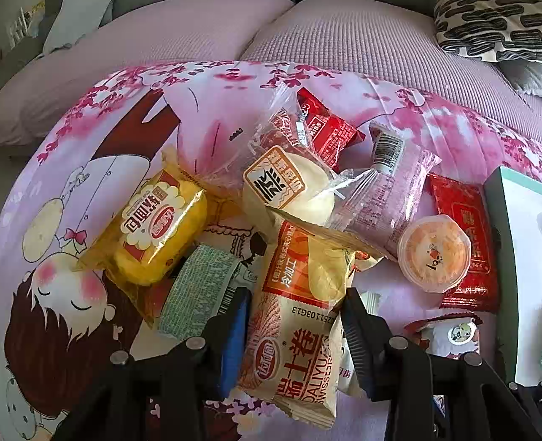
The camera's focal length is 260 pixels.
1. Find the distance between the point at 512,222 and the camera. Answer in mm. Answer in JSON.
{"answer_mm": 166}
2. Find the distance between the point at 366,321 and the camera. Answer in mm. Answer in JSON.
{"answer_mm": 84}
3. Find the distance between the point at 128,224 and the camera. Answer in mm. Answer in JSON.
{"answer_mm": 132}
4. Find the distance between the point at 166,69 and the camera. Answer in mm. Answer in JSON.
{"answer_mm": 298}
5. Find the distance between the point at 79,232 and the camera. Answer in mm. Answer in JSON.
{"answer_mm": 173}
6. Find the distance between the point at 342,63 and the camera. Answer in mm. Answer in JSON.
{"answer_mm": 303}
